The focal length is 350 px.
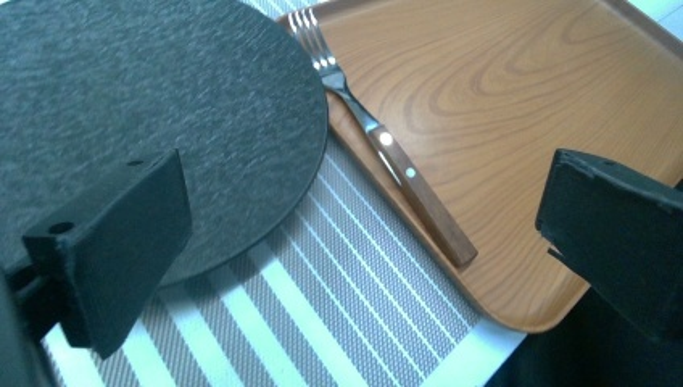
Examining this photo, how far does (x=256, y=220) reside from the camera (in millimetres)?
171

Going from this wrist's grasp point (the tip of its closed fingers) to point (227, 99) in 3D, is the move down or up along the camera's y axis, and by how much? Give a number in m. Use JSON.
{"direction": "up", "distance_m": 0.053}

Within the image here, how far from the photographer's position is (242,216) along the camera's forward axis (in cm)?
17.2

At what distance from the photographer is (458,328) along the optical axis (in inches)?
7.38

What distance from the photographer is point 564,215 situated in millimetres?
80

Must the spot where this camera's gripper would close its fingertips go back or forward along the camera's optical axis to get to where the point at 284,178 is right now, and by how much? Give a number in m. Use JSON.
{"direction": "forward", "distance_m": 0.079}

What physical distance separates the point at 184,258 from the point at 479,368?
156mm

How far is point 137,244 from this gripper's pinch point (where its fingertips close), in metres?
0.06

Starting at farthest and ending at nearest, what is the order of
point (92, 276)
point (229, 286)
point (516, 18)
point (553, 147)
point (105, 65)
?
1. point (516, 18)
2. point (553, 147)
3. point (105, 65)
4. point (229, 286)
5. point (92, 276)

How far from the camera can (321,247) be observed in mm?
194

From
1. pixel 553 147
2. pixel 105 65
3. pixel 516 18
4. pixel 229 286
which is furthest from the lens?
pixel 516 18

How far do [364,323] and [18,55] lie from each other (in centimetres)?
24.2

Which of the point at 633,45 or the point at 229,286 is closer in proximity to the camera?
the point at 229,286

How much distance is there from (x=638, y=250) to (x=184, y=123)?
0.679ft

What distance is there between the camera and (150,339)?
0.16 metres

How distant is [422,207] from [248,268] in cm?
10.3

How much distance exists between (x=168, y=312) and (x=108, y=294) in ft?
0.38

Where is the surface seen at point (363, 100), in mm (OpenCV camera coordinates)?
(15, -65, 244)

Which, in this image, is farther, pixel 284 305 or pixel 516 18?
pixel 516 18

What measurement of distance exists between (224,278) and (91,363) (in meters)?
0.06

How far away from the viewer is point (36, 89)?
19.0 cm

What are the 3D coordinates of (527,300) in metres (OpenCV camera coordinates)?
(0.106, 0.061, 0.199)

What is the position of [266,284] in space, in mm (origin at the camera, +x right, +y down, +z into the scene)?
(-38, 46, 179)

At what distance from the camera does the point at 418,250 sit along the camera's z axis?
203mm

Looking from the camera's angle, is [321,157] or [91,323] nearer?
[91,323]

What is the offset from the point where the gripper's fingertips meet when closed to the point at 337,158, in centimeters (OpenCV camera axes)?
(-0.7, -1.8, 11.5)

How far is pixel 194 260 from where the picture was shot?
0.512ft
